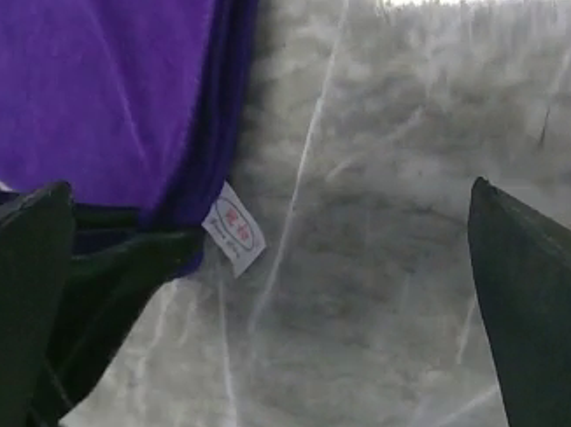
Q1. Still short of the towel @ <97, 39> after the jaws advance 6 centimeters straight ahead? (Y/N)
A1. Y.

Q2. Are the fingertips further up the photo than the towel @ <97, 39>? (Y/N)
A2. N.

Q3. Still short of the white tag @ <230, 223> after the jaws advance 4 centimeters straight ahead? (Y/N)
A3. Y.

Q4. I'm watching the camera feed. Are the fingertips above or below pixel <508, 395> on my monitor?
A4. Above.

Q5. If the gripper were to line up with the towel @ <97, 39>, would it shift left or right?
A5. Left.

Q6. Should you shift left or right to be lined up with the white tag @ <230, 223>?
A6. Left.

